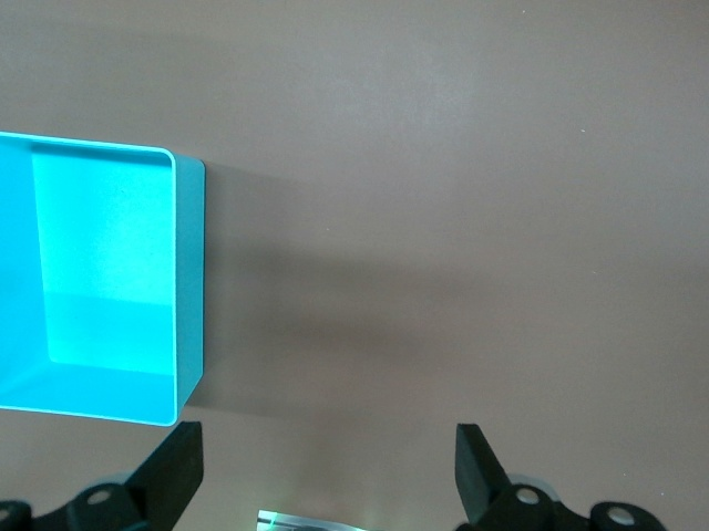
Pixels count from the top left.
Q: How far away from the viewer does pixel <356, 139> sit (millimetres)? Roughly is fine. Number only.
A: 519
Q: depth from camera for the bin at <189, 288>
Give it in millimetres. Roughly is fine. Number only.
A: 520
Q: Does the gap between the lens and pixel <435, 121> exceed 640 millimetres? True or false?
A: False.
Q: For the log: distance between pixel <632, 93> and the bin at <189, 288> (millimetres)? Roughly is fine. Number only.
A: 569
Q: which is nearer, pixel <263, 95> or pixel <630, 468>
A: pixel <263, 95>
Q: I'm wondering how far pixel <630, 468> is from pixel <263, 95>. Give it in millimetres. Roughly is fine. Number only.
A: 712
